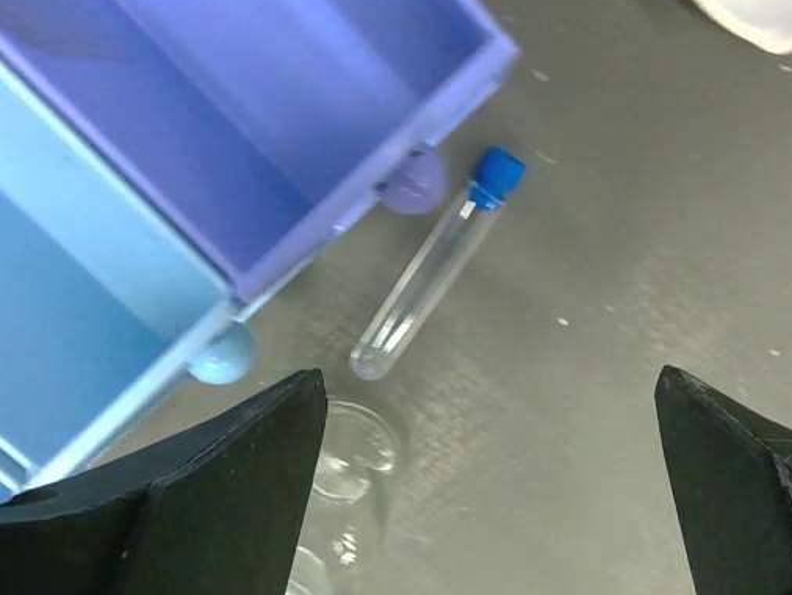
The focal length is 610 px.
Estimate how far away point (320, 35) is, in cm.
17.8
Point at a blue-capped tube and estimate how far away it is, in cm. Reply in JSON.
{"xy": [437, 263], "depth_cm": 20.3}
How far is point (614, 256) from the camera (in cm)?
19.9
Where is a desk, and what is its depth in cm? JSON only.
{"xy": [727, 245], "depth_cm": 19.7}
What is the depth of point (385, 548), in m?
0.239
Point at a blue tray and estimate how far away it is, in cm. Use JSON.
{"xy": [210, 119], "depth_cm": 17.5}
